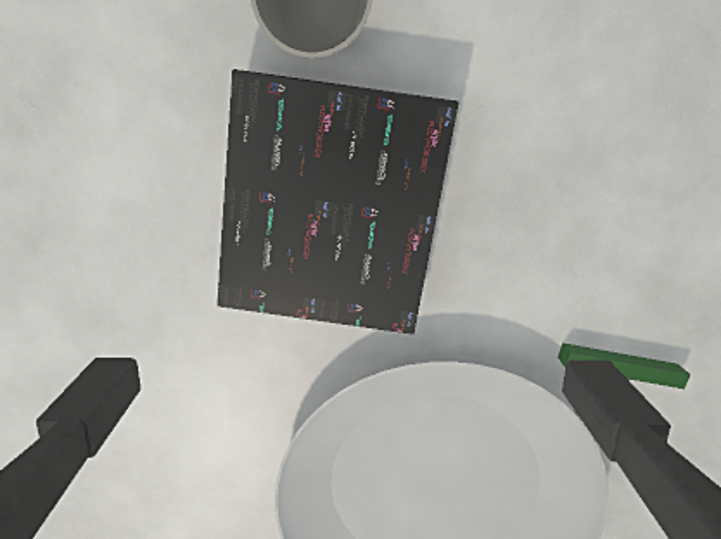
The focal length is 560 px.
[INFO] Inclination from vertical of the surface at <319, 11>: 90°
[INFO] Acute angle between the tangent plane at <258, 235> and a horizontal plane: 0°
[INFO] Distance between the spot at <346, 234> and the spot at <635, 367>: 199 millimeters
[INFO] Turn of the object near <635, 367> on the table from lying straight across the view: 11°
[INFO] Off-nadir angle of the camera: 17°
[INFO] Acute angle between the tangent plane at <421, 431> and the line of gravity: 90°
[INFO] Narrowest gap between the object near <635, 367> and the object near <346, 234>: 100 millimeters
